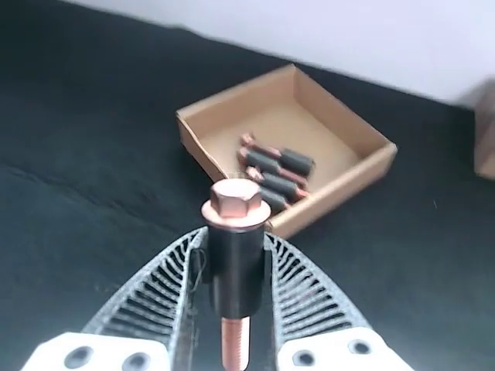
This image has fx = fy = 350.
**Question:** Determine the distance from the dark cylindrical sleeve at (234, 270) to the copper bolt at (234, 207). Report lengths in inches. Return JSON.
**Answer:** {"answer_in": 0.9}

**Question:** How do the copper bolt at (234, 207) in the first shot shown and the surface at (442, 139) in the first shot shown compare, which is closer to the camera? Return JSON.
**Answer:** {"answer": "copper bolt at (234, 207) in the first shot shown"}

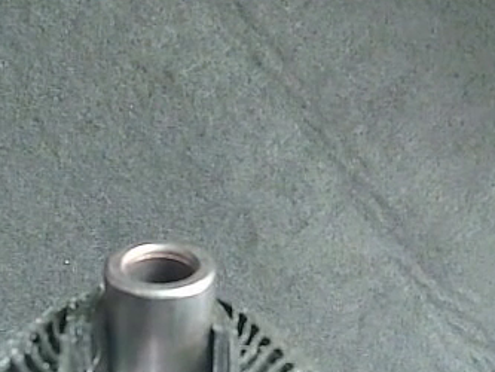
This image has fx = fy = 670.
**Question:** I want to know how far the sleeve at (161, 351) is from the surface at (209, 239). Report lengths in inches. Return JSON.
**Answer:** {"answer_in": 6.6}

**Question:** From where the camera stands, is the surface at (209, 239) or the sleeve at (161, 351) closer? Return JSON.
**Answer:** {"answer": "sleeve at (161, 351)"}

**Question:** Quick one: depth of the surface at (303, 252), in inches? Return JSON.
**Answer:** {"answer_in": 12.1}

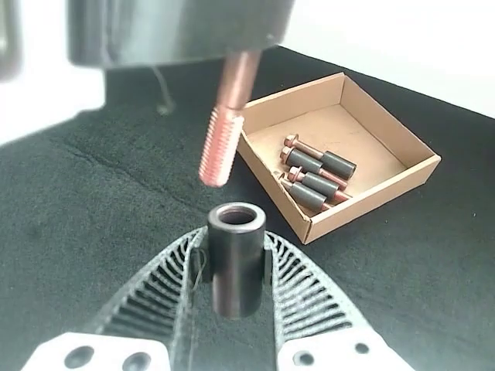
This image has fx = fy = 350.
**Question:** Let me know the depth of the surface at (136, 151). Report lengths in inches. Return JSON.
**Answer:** {"answer_in": 16.6}

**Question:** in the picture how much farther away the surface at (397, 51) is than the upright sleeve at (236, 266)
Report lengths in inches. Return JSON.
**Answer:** {"answer_in": 14.3}

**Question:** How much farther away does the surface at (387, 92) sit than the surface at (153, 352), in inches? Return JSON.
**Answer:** {"answer_in": 17.0}

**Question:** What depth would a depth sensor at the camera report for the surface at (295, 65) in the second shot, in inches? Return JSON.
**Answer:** {"answer_in": 12.1}

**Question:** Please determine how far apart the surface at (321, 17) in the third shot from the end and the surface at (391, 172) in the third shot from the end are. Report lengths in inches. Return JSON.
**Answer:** {"answer_in": 9.2}

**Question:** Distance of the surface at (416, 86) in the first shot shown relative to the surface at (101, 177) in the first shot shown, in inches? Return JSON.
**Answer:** {"answer_in": 16.7}

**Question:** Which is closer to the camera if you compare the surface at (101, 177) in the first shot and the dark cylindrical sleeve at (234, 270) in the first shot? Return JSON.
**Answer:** {"answer": "dark cylindrical sleeve at (234, 270) in the first shot"}

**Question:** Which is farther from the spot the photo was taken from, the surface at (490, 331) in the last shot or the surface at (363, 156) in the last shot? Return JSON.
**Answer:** {"answer": "surface at (363, 156) in the last shot"}

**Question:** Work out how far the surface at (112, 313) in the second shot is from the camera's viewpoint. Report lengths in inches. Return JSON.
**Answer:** {"answer_in": 4.6}

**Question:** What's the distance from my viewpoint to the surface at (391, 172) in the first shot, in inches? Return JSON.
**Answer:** {"answer_in": 15.6}

